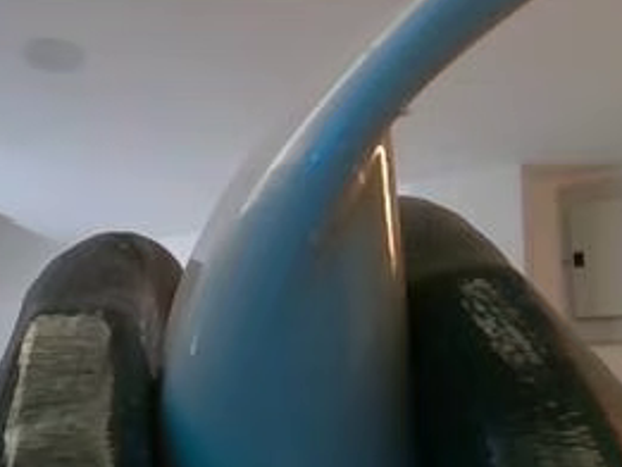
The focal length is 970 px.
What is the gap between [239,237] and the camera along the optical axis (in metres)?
0.070

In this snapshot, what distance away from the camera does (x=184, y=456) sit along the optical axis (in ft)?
0.218

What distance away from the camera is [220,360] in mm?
68

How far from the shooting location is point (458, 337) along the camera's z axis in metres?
0.071

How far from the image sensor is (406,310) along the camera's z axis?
0.076 meters

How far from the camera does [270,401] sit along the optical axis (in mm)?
66

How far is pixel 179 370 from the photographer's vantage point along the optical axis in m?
0.068
